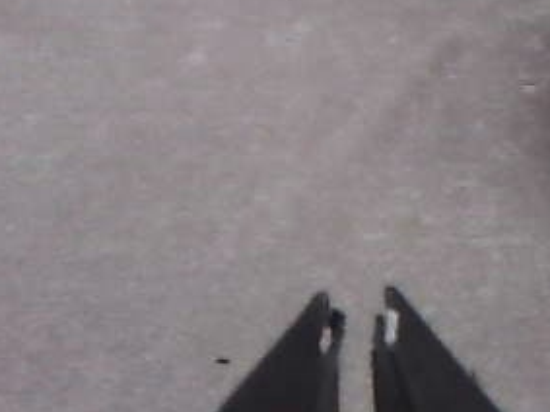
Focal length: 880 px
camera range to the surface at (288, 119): 36.2 centimetres
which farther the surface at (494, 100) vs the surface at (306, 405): the surface at (494, 100)
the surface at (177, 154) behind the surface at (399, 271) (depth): 5.5 centimetres
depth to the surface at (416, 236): 30.5 centimetres
